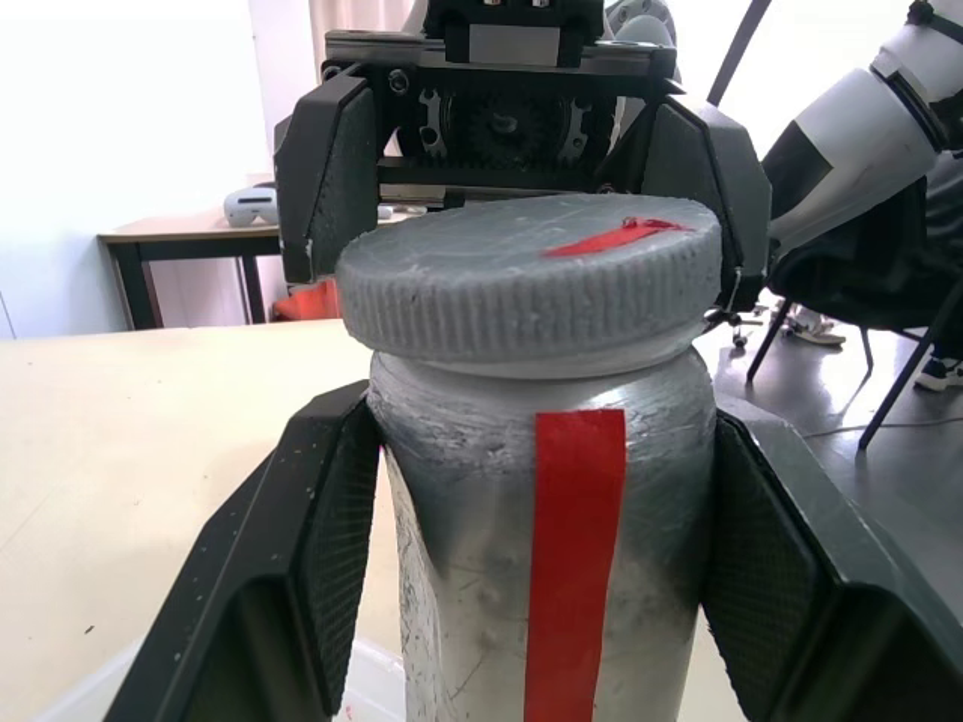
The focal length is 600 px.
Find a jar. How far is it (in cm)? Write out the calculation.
Pixel: (540, 603)
Endpoints: (388, 458), (712, 458)
Span in the image = 712 − 388 = 324 px
Actual span ≈ 4.3 cm
Distance from the camera = focal length × actual span / span in the image = 600 × 4.3 / 324 = 8.0 cm
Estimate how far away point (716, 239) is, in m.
0.072
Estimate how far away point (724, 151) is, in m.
0.097
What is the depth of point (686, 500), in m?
0.074
